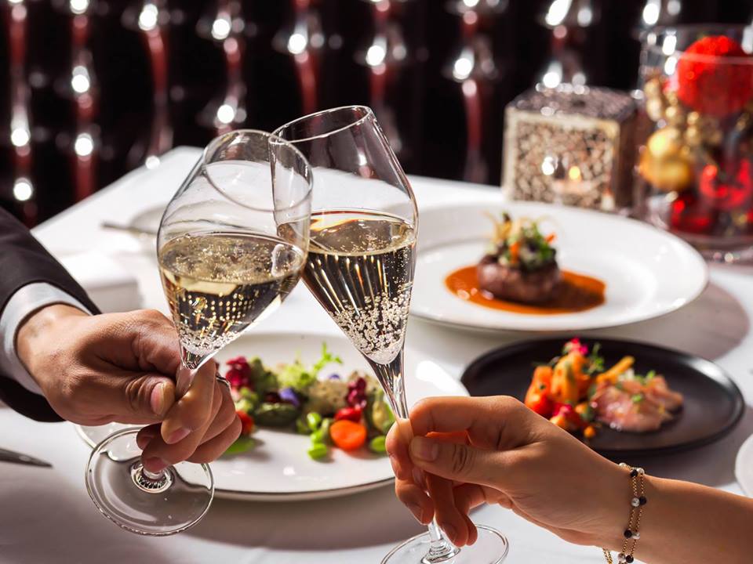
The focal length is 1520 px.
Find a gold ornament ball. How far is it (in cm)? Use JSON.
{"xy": [666, 160], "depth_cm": 145.3}
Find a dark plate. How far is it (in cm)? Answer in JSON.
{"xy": [678, 373], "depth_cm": 118.4}
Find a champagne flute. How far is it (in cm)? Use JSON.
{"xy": [212, 302], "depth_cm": 84.1}
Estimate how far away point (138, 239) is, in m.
1.425
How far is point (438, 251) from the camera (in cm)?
148.9
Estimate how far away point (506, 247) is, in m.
1.421
